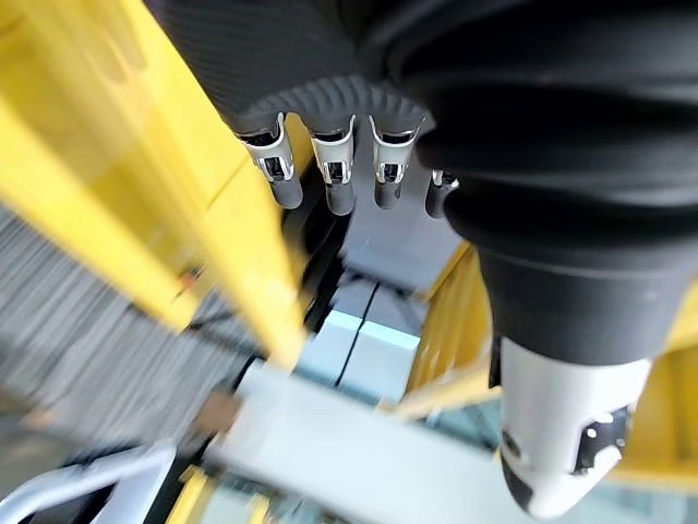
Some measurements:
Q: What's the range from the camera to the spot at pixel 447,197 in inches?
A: 2.8 in
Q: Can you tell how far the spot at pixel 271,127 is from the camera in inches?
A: 4.6 in
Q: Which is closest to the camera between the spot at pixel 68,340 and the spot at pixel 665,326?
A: The spot at pixel 665,326
